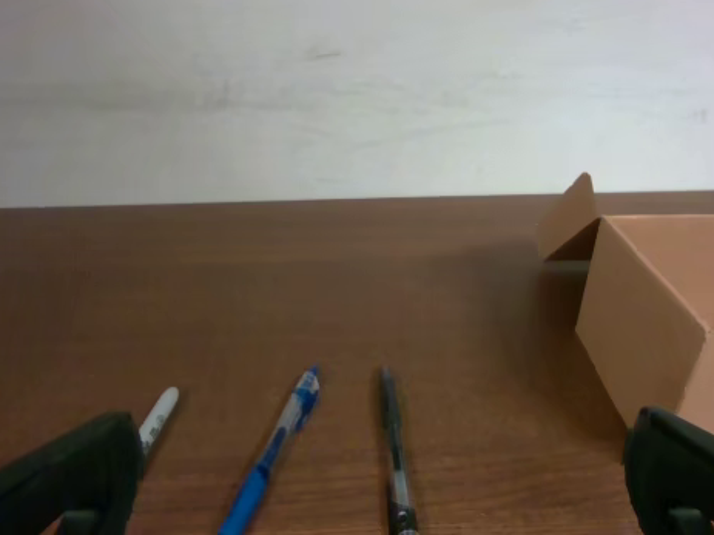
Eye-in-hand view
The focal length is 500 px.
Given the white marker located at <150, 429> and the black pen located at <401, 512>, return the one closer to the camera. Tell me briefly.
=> Closer: the black pen
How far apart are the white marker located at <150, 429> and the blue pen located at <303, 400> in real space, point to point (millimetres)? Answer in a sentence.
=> The distance is about 92 mm.
